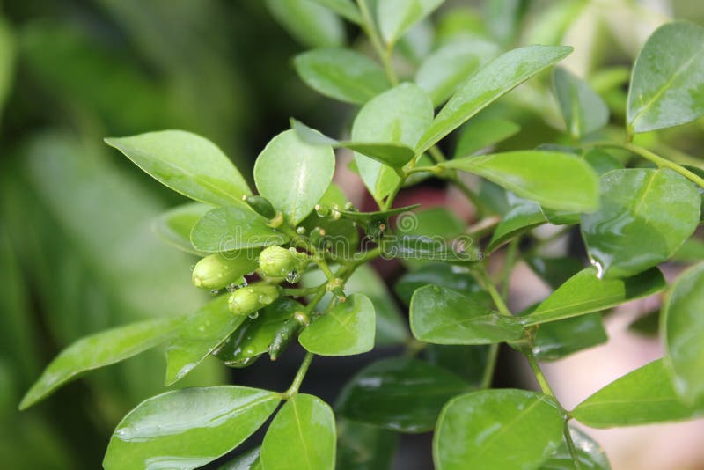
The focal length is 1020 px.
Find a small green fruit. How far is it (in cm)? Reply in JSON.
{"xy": [223, 269], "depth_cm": 17.7}
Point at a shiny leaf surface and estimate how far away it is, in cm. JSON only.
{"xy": [186, 165], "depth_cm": 18.3}
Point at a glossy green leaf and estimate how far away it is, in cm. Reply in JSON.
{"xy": [99, 353], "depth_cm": 19.9}
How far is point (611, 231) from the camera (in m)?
0.162
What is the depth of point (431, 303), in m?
0.168
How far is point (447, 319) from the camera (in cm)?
16.6
